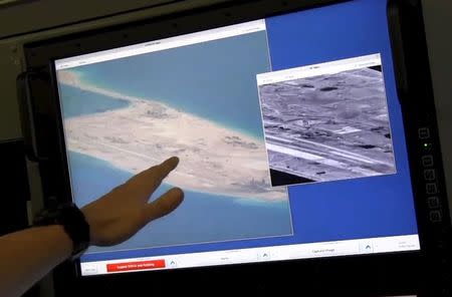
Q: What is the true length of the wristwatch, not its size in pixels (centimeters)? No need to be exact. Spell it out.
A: Seven centimetres.
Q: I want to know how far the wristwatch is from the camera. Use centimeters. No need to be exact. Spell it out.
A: One hundred sixteen centimetres.
